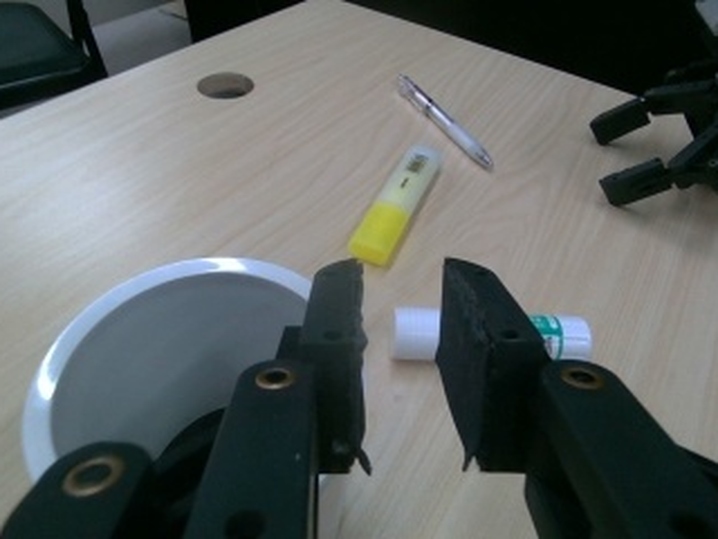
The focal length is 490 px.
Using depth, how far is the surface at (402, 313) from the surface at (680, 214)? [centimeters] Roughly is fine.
25 centimeters.

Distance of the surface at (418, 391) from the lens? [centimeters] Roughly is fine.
24 centimeters.

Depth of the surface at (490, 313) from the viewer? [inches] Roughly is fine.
3 inches.

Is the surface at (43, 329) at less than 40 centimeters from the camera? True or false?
True.

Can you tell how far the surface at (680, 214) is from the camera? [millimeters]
353 millimeters.

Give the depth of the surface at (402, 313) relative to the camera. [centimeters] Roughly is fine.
24 centimeters.

